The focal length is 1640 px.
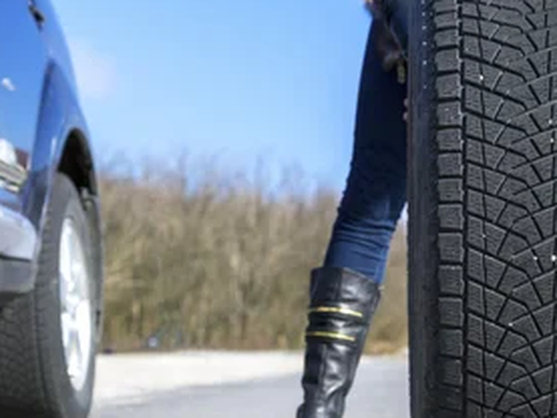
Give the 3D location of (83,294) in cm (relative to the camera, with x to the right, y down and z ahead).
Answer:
(-64, 28, 538)

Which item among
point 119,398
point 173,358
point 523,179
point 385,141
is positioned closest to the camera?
point 523,179

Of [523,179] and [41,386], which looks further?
[41,386]

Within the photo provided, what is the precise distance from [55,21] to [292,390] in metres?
5.78

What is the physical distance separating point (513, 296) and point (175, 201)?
3635cm

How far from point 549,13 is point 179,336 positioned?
3475 cm

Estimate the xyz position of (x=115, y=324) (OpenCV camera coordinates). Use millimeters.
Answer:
(-3589, 2548, 36167)

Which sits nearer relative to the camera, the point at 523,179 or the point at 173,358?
the point at 523,179

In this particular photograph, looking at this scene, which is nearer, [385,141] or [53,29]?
[385,141]

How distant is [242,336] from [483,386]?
35289 millimetres

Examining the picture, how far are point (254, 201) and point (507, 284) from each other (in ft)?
123

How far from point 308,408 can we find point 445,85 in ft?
4.24

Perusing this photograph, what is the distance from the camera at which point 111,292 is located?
35.4m

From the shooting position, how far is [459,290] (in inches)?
96.8

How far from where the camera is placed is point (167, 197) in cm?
3853

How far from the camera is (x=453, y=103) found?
2.53 meters

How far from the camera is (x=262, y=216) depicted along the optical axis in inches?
1566

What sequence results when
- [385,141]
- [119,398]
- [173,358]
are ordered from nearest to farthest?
[385,141]
[119,398]
[173,358]

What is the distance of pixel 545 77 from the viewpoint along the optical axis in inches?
99.0

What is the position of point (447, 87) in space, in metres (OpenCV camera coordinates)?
(0.26, -0.19, 2.54)

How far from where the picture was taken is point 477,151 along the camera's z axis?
2.49 m

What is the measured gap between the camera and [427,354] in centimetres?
251

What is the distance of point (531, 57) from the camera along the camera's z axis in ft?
8.31
